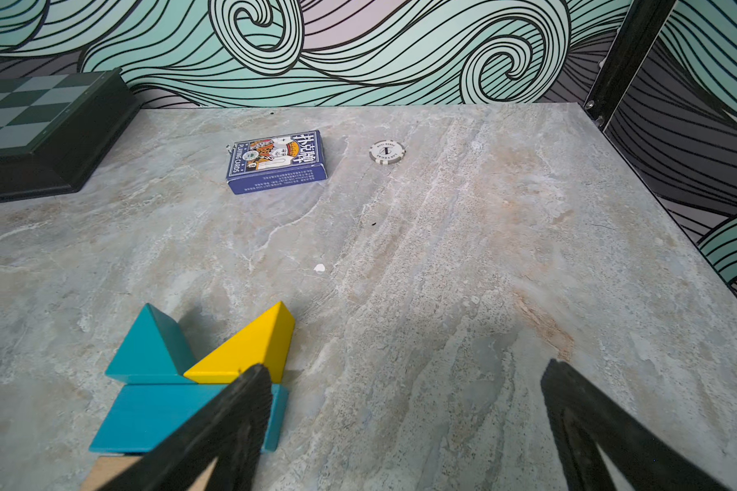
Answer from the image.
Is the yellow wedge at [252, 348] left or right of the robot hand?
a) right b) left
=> b) left
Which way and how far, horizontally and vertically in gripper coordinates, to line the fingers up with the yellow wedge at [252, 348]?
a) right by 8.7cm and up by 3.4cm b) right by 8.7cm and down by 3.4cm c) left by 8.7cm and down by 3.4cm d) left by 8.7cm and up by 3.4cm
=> c) left by 8.7cm and down by 3.4cm
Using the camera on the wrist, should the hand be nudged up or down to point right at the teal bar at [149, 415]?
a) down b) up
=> a) down
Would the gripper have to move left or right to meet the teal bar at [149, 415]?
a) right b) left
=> b) left
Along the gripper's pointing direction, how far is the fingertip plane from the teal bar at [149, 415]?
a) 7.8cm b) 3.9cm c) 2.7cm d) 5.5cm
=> c) 2.7cm
